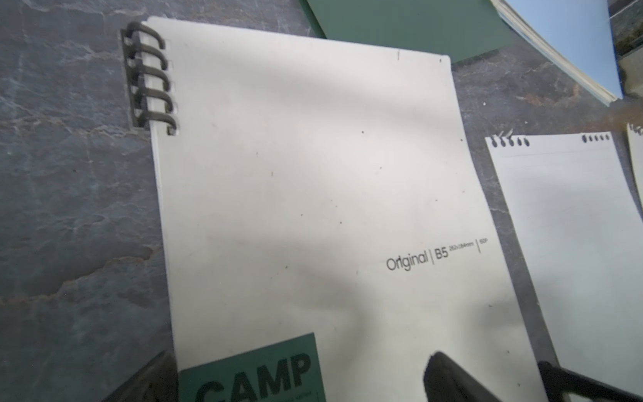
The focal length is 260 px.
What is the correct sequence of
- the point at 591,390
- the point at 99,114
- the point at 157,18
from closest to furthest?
the point at 99,114
the point at 157,18
the point at 591,390

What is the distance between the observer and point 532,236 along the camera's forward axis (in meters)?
0.195

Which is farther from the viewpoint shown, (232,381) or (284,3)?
(284,3)

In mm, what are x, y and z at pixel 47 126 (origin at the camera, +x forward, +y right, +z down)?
(96, -109, -27)

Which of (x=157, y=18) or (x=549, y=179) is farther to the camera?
(x=549, y=179)

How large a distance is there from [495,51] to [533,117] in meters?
0.061

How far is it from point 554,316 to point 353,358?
15.5 cm

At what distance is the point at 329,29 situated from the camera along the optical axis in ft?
0.553

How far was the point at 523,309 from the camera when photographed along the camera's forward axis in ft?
0.568

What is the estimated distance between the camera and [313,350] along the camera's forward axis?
0.371 feet

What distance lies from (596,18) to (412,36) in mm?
283

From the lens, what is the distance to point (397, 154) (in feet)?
0.534

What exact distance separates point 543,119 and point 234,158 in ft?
0.870

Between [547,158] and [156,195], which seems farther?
[547,158]

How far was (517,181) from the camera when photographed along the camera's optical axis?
0.671 ft

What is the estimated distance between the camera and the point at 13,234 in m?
0.084

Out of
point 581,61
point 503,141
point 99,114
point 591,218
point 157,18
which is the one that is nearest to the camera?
point 99,114

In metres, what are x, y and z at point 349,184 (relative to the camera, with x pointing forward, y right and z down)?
(0.143, 0.014, -0.008)

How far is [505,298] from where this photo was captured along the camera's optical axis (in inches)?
6.64

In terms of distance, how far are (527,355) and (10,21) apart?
305 mm

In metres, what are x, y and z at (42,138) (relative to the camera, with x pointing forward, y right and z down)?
(0.094, -0.109, -0.023)

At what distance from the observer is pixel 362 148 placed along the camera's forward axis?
15.3 cm
